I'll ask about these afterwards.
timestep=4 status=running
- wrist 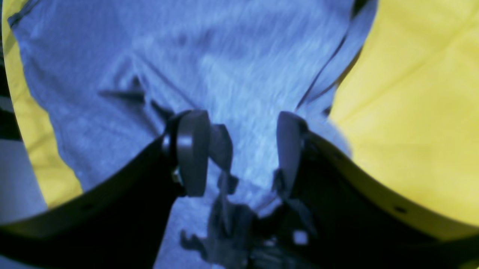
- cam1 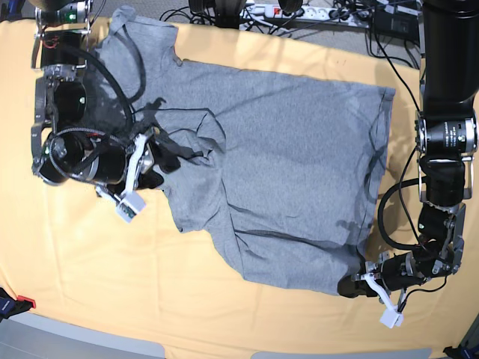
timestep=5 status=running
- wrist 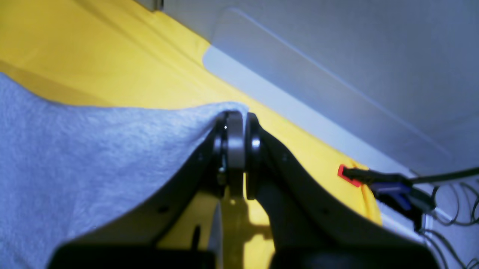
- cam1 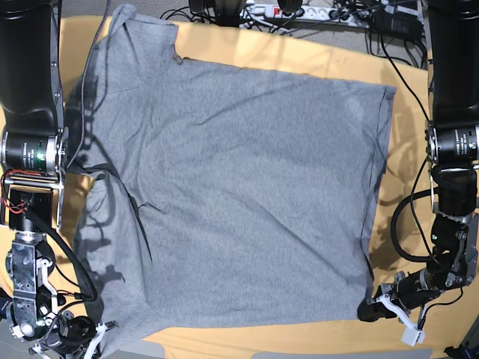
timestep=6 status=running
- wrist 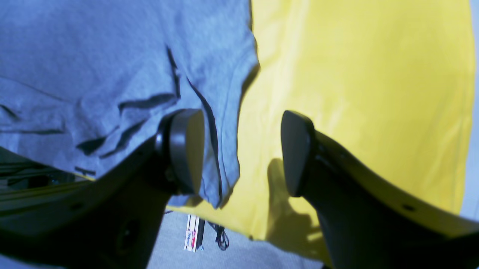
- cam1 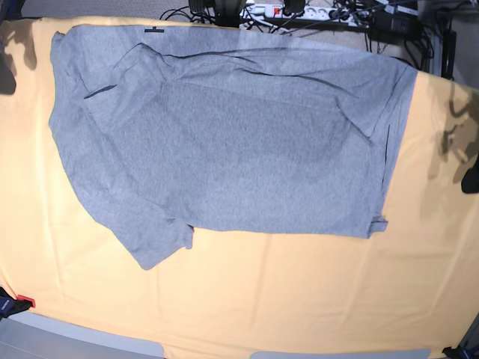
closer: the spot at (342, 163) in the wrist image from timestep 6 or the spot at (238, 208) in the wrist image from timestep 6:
spot at (342, 163) in the wrist image from timestep 6
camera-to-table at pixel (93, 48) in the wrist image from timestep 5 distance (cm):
34.5
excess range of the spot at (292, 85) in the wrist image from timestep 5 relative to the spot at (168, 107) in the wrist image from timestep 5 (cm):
7.9
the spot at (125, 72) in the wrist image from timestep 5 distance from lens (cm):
34.9
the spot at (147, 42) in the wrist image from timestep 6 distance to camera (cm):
27.9
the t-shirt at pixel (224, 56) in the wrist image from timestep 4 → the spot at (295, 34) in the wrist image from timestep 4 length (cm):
6.6
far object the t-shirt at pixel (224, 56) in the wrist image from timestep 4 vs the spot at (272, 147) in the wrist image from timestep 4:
t-shirt at pixel (224, 56) in the wrist image from timestep 4
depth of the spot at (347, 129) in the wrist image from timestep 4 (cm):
16.3
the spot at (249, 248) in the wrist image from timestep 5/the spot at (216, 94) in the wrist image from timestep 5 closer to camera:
spot at (249, 248) in the wrist image from timestep 5
